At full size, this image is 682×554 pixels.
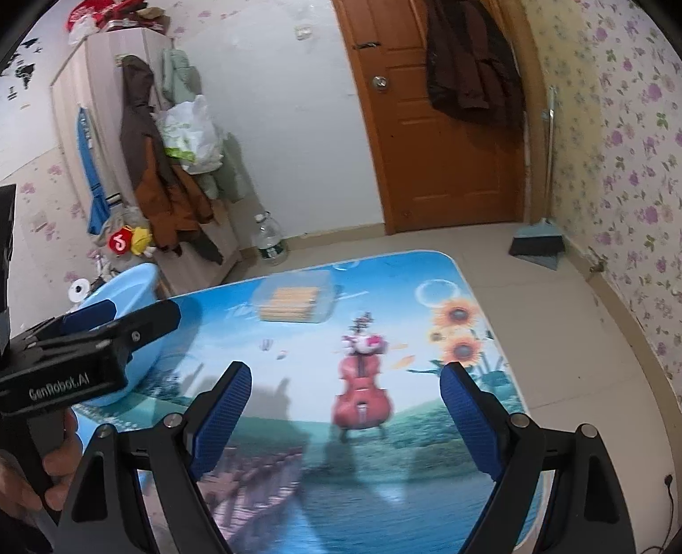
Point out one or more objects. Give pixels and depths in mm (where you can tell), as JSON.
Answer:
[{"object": "clear plastic box", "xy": [296, 302]}, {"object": "blue basin", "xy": [122, 295], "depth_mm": 354}]

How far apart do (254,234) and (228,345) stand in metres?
1.558

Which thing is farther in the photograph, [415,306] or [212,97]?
[212,97]

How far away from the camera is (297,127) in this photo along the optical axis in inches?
52.27

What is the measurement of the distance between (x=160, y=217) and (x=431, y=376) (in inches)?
46.92

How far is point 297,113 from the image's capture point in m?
1.277

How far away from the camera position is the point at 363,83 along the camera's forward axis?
1.145 meters

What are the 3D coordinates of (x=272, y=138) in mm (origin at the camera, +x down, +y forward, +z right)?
(-787, 1371, -387)

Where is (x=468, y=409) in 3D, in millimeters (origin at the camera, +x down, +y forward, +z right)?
(46, 80, 45)

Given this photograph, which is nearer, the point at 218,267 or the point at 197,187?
the point at 197,187

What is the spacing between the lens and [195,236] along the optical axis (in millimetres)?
1125

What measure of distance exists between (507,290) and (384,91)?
1.139 metres

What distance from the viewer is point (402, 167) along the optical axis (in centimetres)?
139.0

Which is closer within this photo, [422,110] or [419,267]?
[419,267]

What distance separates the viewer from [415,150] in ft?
4.326

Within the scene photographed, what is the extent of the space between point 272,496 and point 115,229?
1.174 meters

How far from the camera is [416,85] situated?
110.8 centimetres

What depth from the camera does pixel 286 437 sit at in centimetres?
18.2
